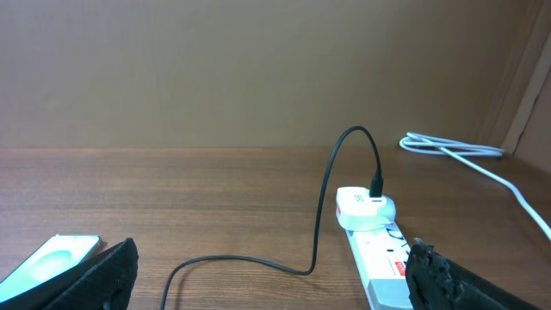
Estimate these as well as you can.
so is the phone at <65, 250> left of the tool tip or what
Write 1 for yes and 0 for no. 1
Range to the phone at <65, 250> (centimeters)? 34.1 centimetres.
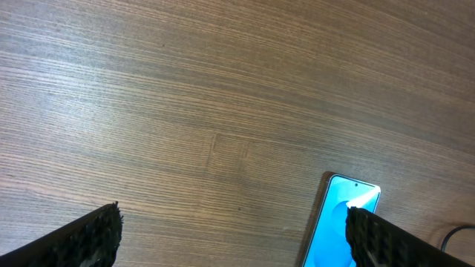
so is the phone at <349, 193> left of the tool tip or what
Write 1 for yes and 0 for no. 0
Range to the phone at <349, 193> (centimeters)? 28.6 centimetres.
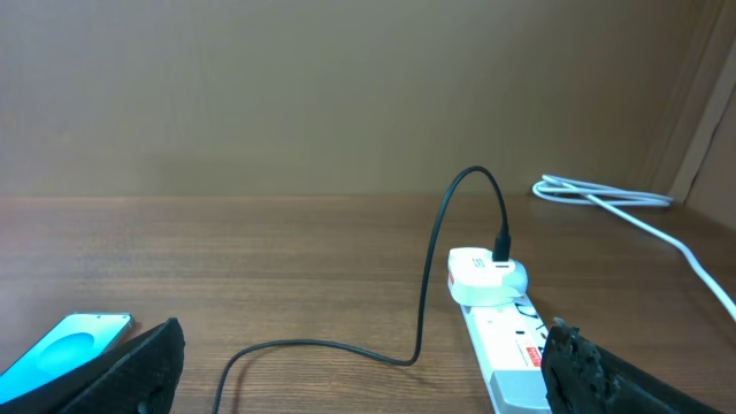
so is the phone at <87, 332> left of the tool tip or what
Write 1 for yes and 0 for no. 1
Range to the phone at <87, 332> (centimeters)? 34.0 centimetres.
